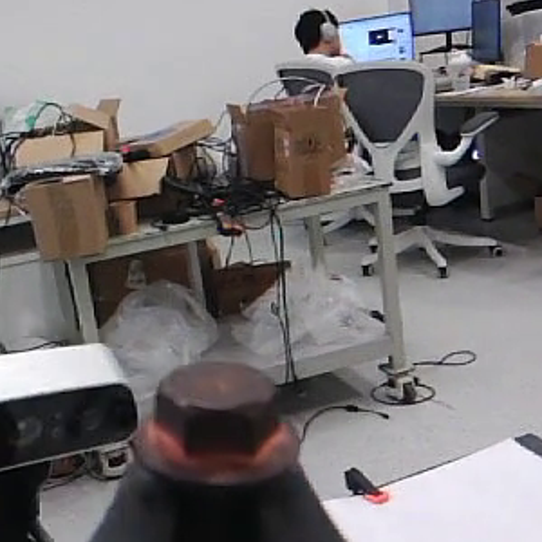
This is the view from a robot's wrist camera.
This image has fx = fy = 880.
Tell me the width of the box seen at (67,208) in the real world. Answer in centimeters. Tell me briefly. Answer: About 19cm across.
